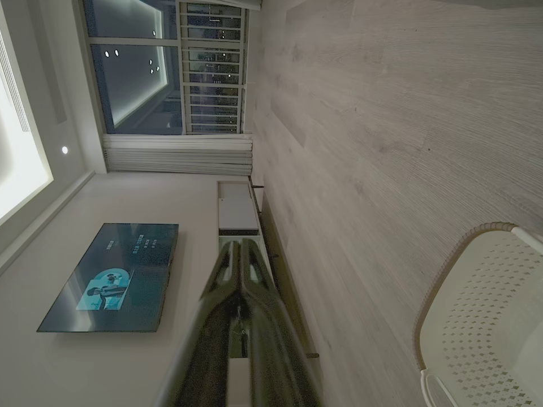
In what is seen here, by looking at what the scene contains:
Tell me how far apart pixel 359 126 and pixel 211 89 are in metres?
3.44

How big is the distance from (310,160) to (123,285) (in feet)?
5.12

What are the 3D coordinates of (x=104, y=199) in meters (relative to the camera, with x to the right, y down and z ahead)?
(-1.994, -0.047, 3.158)

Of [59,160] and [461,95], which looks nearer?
[461,95]

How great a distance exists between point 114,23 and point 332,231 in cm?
425.8

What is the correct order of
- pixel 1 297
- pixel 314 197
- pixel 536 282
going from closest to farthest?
pixel 536 282
pixel 314 197
pixel 1 297

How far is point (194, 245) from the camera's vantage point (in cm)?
252.0

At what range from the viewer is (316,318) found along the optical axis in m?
1.52

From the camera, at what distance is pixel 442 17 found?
2.214 ft

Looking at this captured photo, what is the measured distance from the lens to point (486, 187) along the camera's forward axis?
1.906 feet

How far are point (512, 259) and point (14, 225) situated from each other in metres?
3.52

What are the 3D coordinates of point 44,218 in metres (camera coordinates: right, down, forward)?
(-2.390, 0.161, 2.693)

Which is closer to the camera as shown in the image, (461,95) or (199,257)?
(461,95)

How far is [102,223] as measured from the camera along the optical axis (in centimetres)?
271.3

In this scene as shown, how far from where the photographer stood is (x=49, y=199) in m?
3.02

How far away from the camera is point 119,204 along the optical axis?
308.1cm

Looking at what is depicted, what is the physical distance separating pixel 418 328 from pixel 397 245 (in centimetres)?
35.6

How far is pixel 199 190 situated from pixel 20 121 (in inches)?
85.36

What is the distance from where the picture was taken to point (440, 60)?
27.02 inches

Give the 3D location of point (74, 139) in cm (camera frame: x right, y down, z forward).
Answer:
(-276.6, -89.6, 364.8)

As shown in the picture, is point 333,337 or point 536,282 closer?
point 536,282

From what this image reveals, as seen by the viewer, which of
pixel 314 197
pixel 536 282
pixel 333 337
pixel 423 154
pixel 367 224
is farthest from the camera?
pixel 314 197

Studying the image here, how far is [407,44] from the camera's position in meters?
0.80
